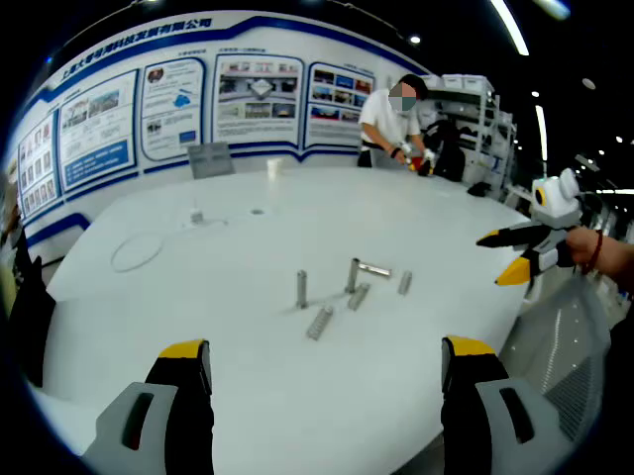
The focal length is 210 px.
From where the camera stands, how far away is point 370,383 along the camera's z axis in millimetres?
186

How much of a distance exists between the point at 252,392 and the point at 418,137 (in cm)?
189.9

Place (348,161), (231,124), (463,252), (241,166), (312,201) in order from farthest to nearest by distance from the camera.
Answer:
(348,161), (241,166), (231,124), (312,201), (463,252)

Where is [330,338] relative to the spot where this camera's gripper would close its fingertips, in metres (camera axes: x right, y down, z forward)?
(0.006, 0.060, 0.123)

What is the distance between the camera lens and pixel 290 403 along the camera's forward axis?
162mm

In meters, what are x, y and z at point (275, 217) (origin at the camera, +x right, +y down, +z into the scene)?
(-0.123, -0.067, 0.541)

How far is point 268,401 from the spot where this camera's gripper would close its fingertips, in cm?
12.4

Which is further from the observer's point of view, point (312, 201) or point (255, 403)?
point (312, 201)

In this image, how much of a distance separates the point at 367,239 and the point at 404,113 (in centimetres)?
142.7

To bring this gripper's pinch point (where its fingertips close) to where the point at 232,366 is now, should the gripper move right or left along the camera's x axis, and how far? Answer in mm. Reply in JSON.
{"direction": "left", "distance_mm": 104}

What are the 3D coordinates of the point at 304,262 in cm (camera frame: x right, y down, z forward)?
(-3.2, 3.6, 37.5)

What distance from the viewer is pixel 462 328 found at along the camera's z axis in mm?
248

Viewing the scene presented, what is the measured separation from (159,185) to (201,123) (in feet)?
2.532

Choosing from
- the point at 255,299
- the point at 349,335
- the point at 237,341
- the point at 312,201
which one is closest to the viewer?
the point at 237,341

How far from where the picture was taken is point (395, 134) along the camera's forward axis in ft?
4.603

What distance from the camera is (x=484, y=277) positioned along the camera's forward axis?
0.359 metres

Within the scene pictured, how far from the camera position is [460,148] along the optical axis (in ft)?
6.282

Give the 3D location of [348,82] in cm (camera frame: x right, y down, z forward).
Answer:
(31.7, -197.8, 203.1)

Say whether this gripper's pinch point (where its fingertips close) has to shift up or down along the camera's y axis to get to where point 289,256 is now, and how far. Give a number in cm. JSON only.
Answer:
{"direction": "up", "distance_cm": 3.2}

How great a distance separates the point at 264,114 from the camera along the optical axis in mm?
1840

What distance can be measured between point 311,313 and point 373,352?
9.9cm

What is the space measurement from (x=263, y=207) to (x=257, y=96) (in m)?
1.839

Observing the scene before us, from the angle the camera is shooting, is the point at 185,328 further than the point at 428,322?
No

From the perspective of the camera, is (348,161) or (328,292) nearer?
(328,292)

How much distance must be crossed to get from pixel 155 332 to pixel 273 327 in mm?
174

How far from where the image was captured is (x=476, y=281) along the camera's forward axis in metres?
0.346

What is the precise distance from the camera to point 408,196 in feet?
2.753
